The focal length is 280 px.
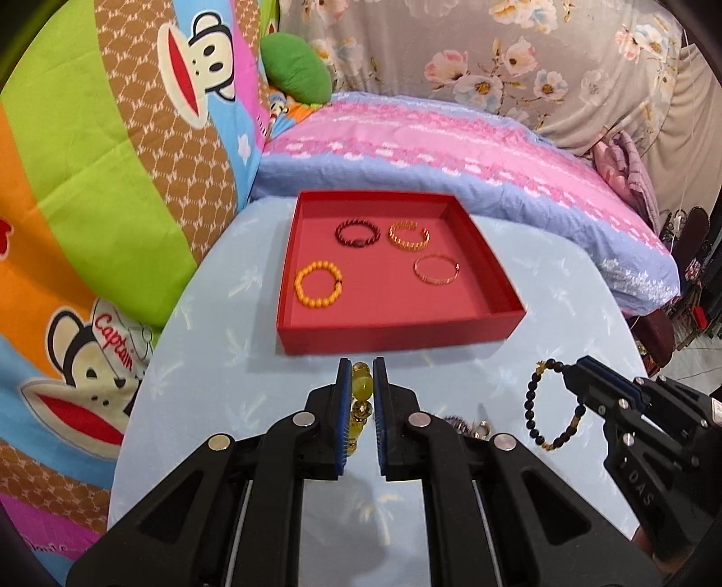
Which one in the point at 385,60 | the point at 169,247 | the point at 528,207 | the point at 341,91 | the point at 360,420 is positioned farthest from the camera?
the point at 341,91

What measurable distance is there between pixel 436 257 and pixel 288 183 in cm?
32.4

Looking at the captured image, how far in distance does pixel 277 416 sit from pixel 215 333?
0.116 m

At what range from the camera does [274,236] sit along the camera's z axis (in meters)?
0.383

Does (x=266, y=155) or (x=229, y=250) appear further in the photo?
(x=266, y=155)

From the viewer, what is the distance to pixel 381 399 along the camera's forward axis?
88 mm

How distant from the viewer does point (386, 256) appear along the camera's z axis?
36.5cm

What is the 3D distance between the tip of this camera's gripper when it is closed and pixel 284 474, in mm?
81

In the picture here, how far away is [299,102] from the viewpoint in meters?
0.742

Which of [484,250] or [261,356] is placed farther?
[484,250]

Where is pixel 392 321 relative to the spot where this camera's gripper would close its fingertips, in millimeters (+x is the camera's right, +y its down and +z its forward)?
(34, -5, 164)

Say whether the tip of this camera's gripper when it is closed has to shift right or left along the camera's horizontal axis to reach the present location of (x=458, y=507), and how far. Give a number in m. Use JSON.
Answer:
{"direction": "right", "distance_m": 0.020}

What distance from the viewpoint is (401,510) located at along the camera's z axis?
0.171 metres

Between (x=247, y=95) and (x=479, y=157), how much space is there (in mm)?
549

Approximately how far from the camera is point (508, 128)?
85.8 centimetres

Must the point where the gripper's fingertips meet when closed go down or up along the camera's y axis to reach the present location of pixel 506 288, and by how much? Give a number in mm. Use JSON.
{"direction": "up", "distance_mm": 40}

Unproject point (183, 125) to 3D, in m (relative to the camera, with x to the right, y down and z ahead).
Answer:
(-0.235, -0.222, 0.262)

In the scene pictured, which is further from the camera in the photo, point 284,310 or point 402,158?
point 402,158

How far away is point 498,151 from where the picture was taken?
26.21 inches

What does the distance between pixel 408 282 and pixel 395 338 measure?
0.105 metres

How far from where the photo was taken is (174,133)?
9.97 inches

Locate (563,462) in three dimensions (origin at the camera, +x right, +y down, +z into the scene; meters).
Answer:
(0.204, 0.170, 0.184)

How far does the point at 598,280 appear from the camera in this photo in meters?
0.370

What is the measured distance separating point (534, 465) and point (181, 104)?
0.454 metres

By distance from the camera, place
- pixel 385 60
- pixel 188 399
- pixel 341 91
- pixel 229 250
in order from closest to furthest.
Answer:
1. pixel 188 399
2. pixel 229 250
3. pixel 385 60
4. pixel 341 91

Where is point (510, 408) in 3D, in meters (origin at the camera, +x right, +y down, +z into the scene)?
(0.147, 0.114, 0.229)

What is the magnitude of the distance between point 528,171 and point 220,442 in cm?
79.9
